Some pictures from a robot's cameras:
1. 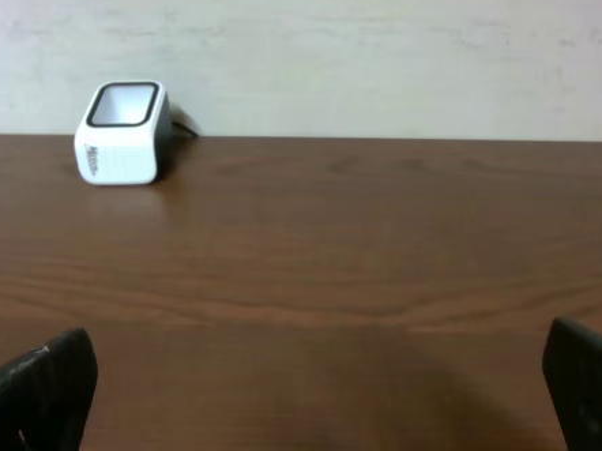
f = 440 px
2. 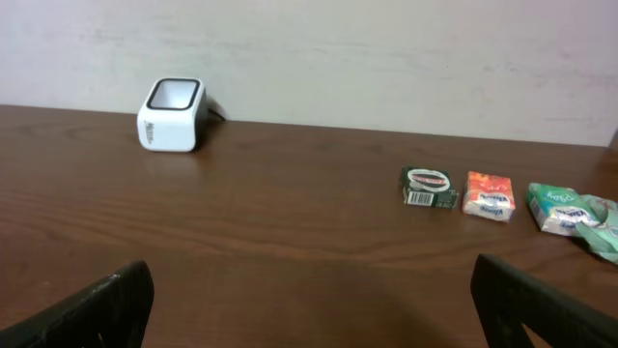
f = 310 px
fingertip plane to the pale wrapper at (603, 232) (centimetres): 22
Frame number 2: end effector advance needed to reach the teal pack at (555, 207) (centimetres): 25
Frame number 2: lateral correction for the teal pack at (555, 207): right
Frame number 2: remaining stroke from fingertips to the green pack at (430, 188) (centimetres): 28
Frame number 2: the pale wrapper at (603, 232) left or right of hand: right
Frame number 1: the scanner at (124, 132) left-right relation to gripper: left
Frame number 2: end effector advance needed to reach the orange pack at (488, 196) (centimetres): 27
